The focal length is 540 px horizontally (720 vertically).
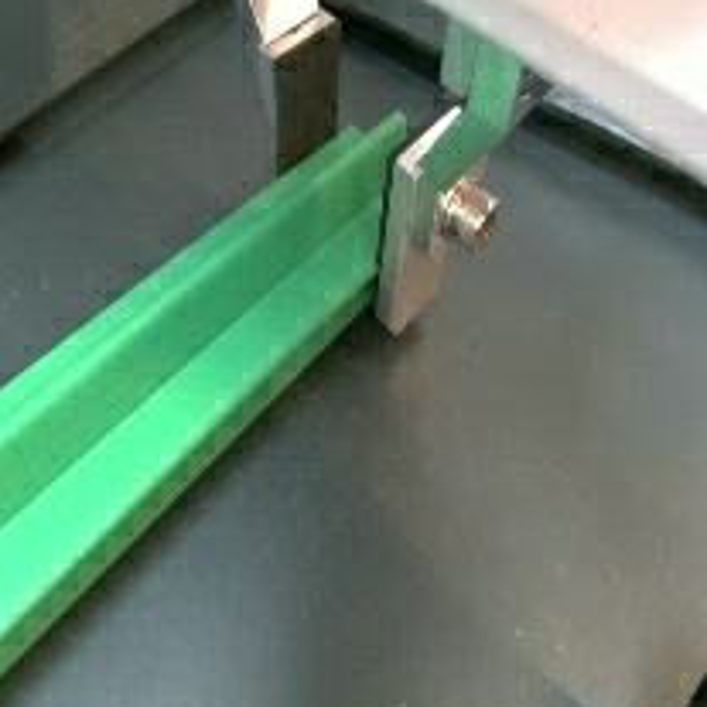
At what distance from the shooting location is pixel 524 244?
173 millimetres

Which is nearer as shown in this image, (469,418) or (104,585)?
(104,585)

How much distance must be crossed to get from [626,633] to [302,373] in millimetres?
85

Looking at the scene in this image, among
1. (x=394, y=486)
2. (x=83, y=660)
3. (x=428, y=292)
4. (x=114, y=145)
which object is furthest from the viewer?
(x=114, y=145)

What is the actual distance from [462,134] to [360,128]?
83 mm

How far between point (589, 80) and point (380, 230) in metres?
0.070

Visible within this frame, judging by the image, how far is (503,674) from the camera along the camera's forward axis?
0.358 feet

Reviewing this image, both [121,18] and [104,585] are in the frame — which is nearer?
[104,585]

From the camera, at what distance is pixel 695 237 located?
184 millimetres

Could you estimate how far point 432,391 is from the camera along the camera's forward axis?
0.463 feet

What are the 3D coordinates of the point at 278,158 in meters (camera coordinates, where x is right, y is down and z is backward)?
(-0.021, -0.041, -0.148)

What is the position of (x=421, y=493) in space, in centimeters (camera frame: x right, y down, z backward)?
(1.6, 2.5, -12.7)

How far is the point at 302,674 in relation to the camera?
0.342 ft

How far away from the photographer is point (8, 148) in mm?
169

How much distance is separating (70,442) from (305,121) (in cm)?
8.7

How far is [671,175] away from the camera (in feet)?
0.617

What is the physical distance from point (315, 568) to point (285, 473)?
0.061 feet

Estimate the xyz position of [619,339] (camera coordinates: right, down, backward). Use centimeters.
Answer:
(7.6, -0.3, -15.8)

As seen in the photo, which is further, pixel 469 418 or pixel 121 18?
pixel 121 18

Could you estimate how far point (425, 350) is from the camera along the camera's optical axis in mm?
148

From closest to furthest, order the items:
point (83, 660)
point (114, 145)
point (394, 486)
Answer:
point (83, 660) < point (394, 486) < point (114, 145)

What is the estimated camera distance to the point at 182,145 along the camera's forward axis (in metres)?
0.179

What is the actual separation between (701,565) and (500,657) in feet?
0.172
